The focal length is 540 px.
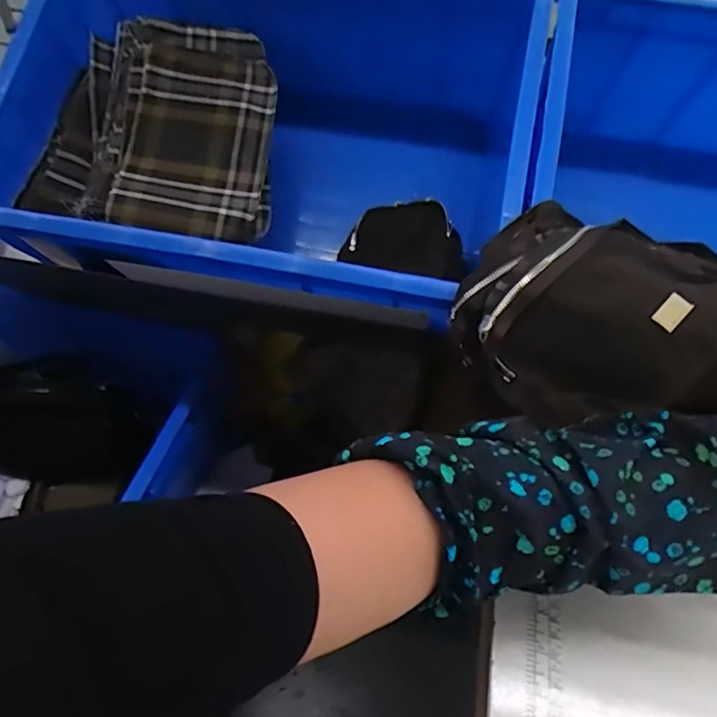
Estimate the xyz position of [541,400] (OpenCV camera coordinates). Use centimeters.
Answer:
(14.5, 3.4, 43.2)

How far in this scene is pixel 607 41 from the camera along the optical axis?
58.6cm

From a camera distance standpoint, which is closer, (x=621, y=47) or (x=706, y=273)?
(x=706, y=273)

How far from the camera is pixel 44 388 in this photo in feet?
2.204

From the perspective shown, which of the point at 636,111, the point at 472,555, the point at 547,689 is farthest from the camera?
the point at 636,111

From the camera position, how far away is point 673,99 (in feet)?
2.099

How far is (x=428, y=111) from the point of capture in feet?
2.442

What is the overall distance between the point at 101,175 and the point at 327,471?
0.457 metres

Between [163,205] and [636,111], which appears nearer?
[163,205]

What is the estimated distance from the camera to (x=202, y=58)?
1.923ft

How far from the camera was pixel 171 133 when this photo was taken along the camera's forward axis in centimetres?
58.0

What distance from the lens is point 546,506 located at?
282 millimetres

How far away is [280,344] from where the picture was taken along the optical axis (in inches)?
33.39

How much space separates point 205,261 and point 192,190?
0.421 ft

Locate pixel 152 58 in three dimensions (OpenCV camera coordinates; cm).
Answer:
(-22.5, -32.8, 60.1)

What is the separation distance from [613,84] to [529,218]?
296mm

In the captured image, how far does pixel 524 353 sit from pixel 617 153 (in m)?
0.463

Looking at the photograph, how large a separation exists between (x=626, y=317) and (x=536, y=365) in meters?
0.080

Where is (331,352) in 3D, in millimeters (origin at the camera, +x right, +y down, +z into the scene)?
(-45, -9, 891)

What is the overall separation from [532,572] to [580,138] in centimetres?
62.0

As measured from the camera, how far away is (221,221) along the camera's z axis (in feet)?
1.833

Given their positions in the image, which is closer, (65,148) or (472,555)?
(472,555)

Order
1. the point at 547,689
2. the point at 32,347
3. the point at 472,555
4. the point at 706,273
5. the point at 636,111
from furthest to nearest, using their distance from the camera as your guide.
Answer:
the point at 32,347 > the point at 636,111 > the point at 706,273 > the point at 547,689 > the point at 472,555
